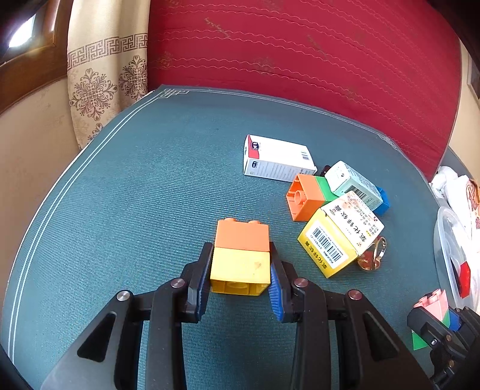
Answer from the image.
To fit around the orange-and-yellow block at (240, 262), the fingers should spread 3.0 cm.
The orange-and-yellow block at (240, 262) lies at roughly 9.3 cm from the camera.
